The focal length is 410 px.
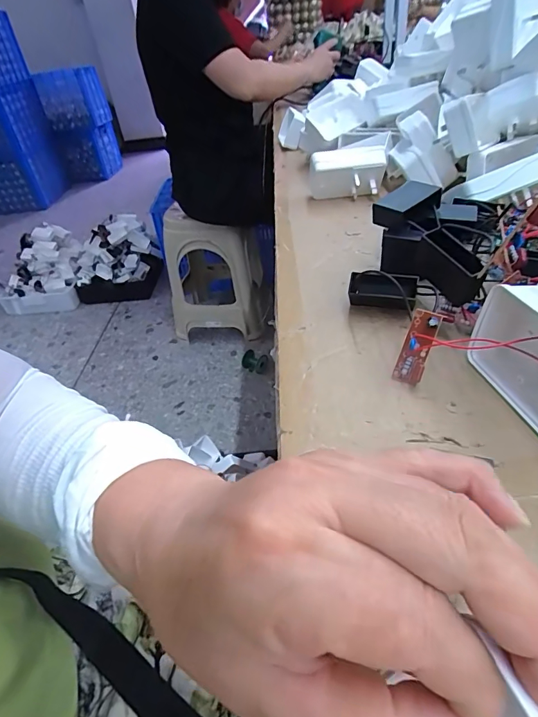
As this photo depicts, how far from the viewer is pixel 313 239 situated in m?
0.441

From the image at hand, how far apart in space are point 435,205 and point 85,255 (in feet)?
6.535

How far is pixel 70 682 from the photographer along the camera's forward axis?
0.843ft

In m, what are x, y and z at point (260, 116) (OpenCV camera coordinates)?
(-0.030, -0.790, 1.329)

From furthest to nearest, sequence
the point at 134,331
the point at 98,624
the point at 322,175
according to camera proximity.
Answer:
1. the point at 134,331
2. the point at 322,175
3. the point at 98,624

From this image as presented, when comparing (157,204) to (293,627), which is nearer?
(293,627)

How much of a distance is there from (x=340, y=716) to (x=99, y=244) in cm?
211.8

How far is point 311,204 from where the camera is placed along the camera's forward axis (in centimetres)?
52.5

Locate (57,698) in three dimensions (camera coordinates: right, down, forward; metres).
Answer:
(-0.125, 0.201, 0.243)

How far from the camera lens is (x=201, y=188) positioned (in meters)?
1.471

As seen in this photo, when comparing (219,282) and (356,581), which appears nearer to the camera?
(356,581)

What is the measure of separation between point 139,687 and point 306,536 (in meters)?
0.263

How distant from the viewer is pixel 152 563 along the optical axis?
0.440 ft

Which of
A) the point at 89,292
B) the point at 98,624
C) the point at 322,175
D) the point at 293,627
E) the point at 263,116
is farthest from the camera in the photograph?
the point at 89,292

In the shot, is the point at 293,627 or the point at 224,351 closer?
the point at 293,627

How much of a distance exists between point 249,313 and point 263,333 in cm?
9.2

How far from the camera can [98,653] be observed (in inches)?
10.68

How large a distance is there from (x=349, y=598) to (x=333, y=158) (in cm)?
49.2

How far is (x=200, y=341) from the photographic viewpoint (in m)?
1.668

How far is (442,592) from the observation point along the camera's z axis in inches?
3.71

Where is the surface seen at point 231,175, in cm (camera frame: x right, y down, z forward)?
(-12.5, -61.2, 136.5)

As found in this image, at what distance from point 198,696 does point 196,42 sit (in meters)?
1.244

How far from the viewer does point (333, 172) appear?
1.628 feet
